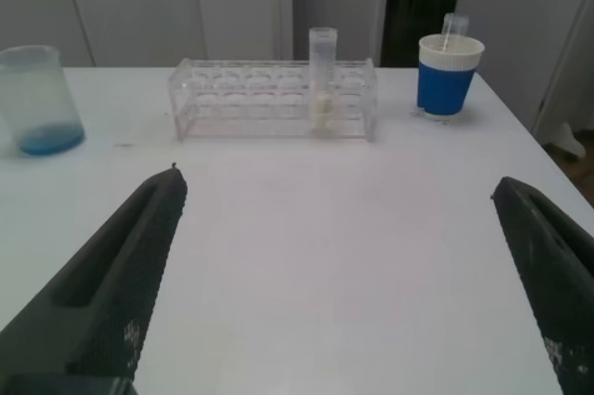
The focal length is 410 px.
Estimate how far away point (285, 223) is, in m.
0.372
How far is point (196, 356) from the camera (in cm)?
27.0
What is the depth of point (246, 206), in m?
0.390
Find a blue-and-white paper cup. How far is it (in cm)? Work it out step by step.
Location: (449, 66)
Endpoints: (449, 116), (452, 36)
Apparent size = √((452 - 449)² + (116 - 36)²) = 80 px
Real size ≈ 9.8 cm
Depth = focal length × real size / apparent size = 410 × 9.8 / 80 = 50.2 cm
